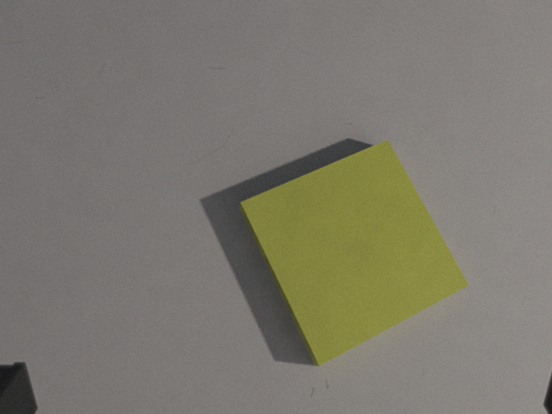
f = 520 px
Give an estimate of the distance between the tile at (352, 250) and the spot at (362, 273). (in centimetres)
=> about 1.0 cm
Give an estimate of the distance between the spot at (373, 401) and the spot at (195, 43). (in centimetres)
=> about 16.5 cm
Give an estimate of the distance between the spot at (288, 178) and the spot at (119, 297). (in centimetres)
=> about 8.0 cm
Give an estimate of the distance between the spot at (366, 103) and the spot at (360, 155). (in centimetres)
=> about 3.1 cm
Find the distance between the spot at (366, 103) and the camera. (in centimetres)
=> about 23.0 cm
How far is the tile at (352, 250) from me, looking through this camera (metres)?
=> about 0.201 m
